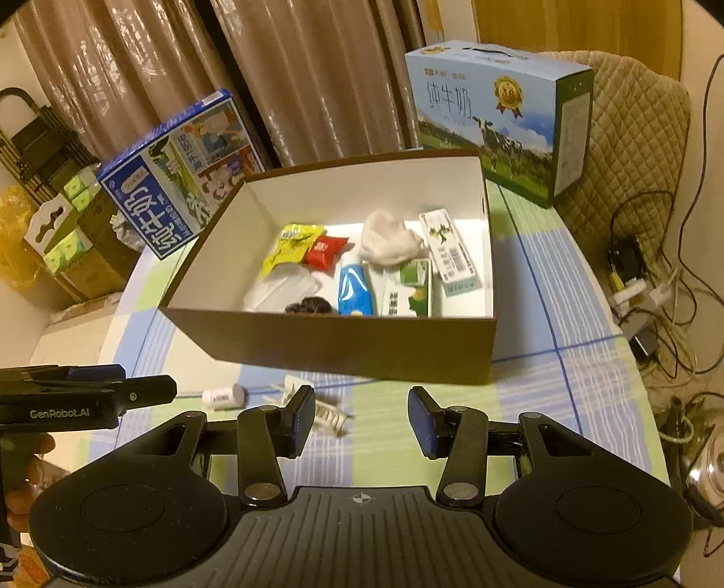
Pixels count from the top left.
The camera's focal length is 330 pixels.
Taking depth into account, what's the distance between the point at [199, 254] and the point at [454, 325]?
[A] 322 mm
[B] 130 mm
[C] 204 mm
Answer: A
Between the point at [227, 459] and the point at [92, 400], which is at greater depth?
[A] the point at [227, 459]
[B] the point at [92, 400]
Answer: A
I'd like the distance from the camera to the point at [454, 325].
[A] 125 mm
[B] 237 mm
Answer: B
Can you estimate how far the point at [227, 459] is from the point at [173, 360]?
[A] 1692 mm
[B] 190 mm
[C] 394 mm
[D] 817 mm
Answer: B
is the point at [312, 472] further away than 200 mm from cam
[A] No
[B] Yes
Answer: B
